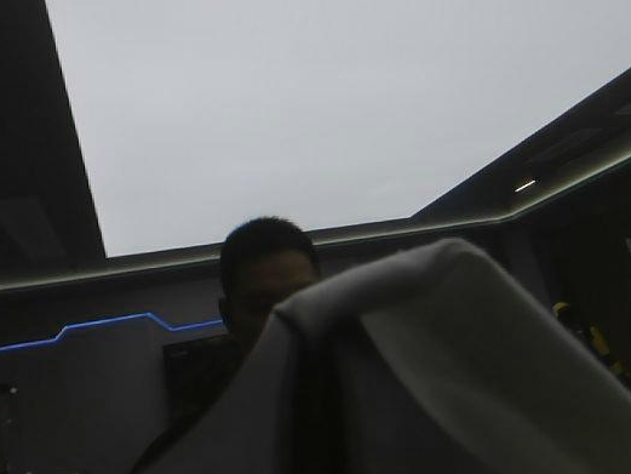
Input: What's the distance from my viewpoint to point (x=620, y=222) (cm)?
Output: 400.0cm
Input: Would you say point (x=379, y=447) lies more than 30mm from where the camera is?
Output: Yep
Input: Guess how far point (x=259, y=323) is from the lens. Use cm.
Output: 71.3cm
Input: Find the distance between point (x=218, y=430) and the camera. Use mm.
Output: 78mm
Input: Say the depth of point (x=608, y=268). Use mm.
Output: 4047mm
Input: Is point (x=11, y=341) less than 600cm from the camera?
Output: Yep
